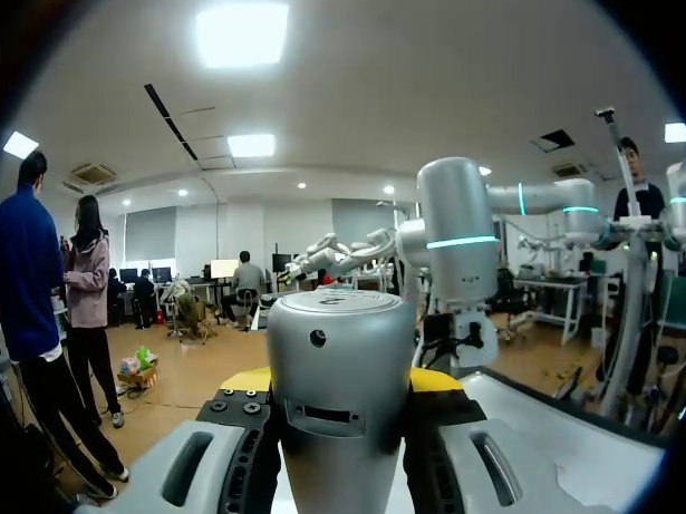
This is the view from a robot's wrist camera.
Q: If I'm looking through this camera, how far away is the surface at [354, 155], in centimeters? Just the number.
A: 336
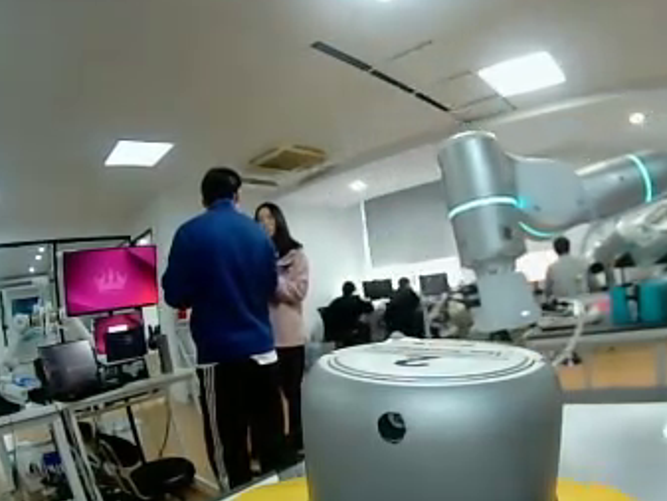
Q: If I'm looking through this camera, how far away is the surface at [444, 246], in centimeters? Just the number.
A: 550
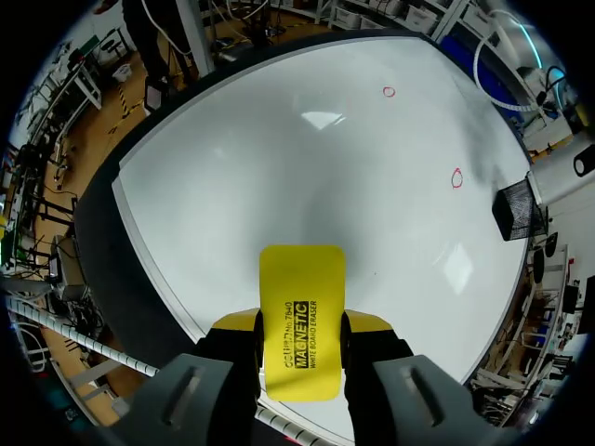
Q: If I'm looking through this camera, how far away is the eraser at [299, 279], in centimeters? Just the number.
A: 10
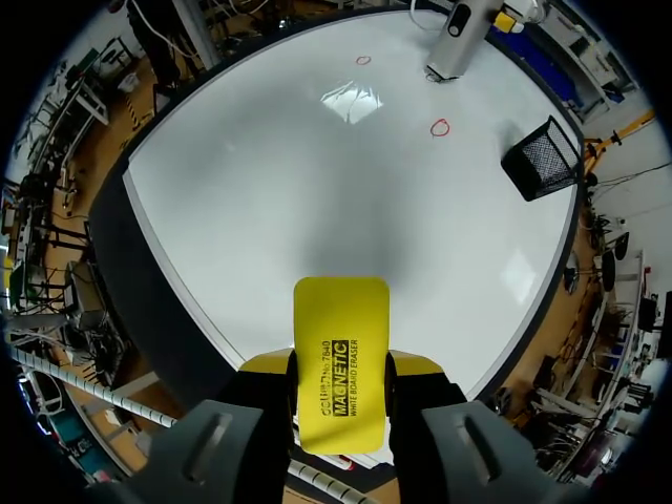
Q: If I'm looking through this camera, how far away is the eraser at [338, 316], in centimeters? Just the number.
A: 10
